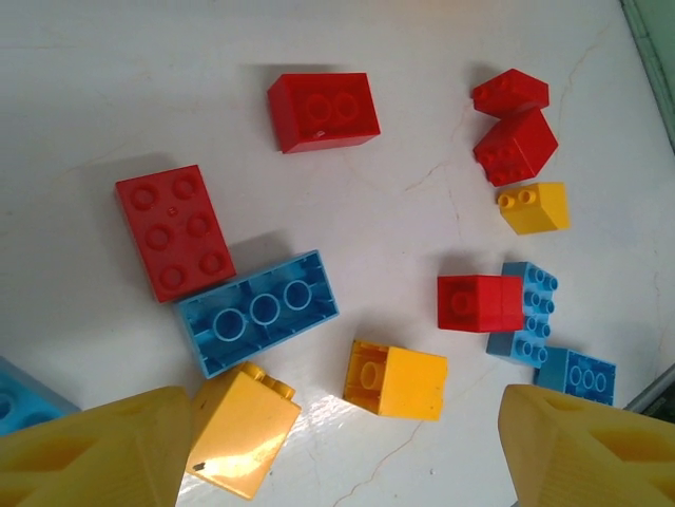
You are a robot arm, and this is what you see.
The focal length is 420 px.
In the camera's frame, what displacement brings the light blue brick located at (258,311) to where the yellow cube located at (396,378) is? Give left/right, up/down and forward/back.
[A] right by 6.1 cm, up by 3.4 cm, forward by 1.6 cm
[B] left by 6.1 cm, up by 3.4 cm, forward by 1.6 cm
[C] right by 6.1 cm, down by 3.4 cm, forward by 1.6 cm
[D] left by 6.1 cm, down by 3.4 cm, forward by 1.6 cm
C
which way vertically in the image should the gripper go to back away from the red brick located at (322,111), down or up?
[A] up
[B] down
B
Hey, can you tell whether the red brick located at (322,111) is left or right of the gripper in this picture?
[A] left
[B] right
A
